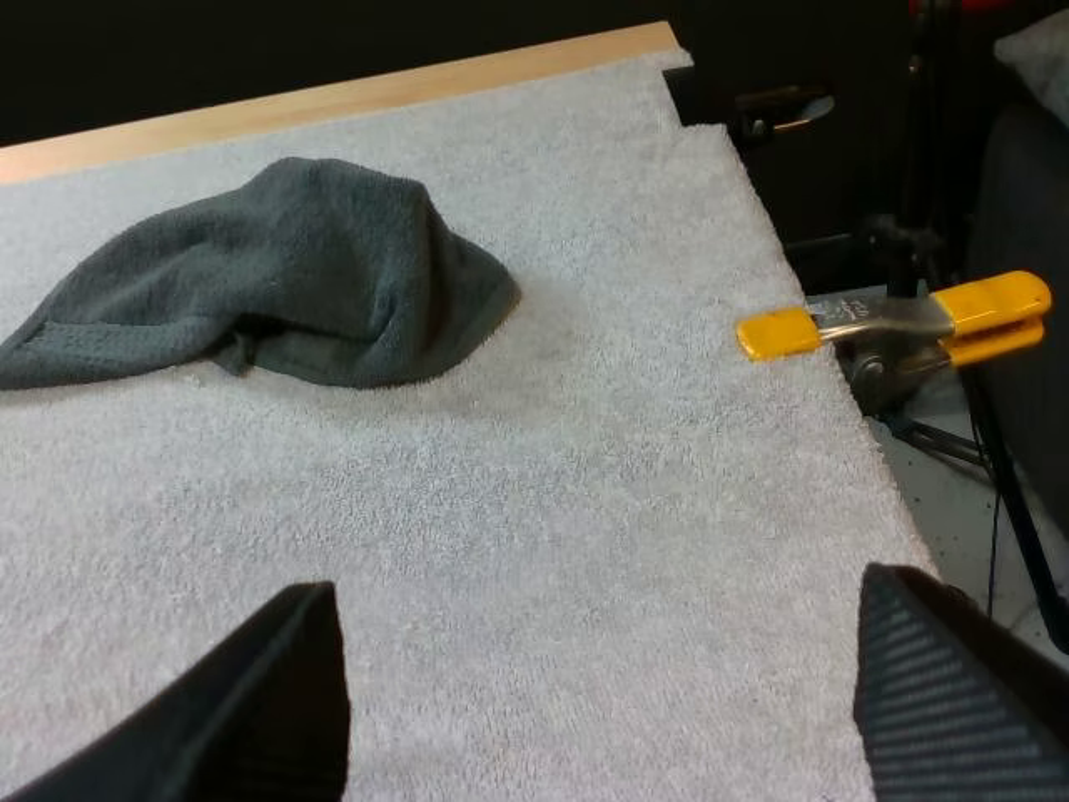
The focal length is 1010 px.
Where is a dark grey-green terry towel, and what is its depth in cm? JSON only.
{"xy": [324, 274], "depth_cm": 46.0}
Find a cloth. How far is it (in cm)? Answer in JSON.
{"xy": [595, 542], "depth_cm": 38.8}
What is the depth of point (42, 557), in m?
0.411
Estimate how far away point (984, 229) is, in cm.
91.1
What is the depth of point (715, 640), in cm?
35.3
